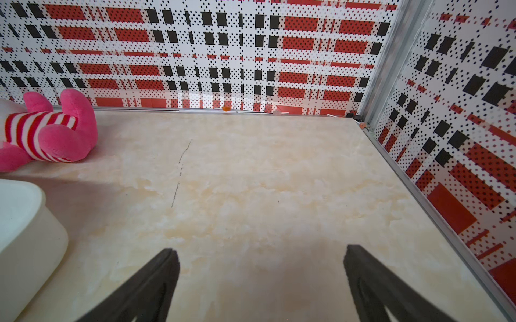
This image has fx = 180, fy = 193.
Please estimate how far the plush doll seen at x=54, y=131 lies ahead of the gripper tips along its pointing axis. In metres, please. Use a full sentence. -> The remaining forward travel before the fingers are even with the plush doll seen at x=54, y=131 is 0.170 metres.
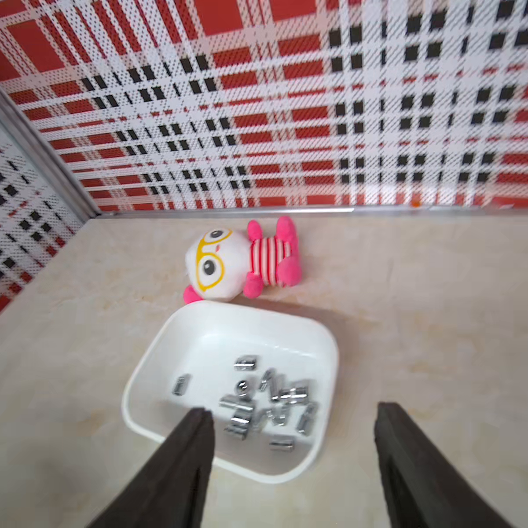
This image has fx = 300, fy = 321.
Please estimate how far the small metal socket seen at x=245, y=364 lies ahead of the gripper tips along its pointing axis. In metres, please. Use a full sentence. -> The remaining forward travel before the fingers are even with the small metal socket seen at x=245, y=364 is 0.245 metres.
